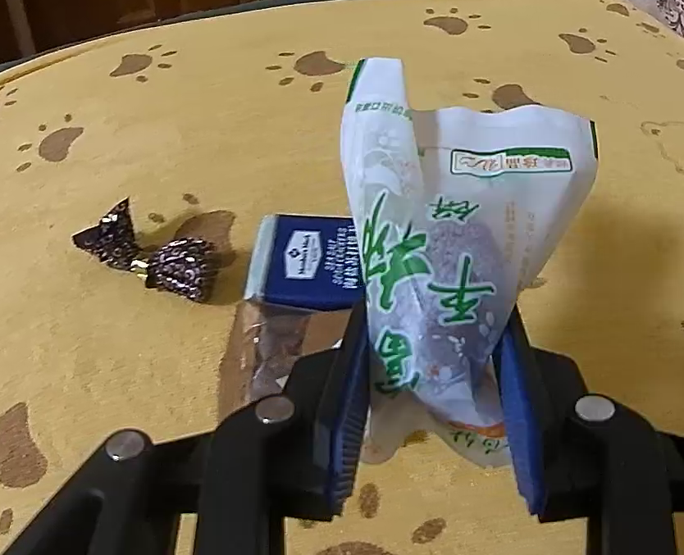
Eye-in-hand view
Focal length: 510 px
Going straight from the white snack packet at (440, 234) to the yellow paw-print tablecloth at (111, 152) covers 0.300 metres.
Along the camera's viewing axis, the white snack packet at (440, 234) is 0.106 metres out.
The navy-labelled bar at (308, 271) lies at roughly 0.241 metres from the camera.
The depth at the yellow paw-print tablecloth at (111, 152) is 0.328 metres.
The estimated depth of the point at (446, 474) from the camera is 0.194 metres.
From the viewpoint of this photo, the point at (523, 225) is 0.110 metres away.
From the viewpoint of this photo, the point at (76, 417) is 0.211 metres away.
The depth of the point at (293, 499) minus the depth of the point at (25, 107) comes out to -0.301 metres.
